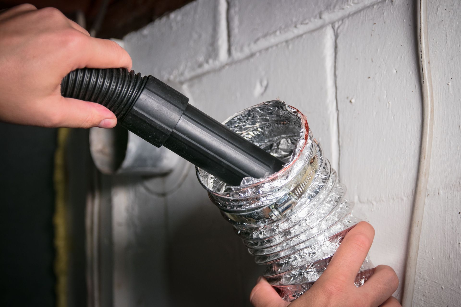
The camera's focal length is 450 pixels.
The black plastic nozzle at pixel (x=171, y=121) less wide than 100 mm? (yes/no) Yes.
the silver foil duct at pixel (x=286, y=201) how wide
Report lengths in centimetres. About 11 cm.
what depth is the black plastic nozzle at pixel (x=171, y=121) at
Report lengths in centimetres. About 38 cm.
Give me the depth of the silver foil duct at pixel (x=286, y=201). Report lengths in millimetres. About 395 mm.
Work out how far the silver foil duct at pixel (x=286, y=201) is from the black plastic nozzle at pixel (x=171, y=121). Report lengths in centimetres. About 12 cm.
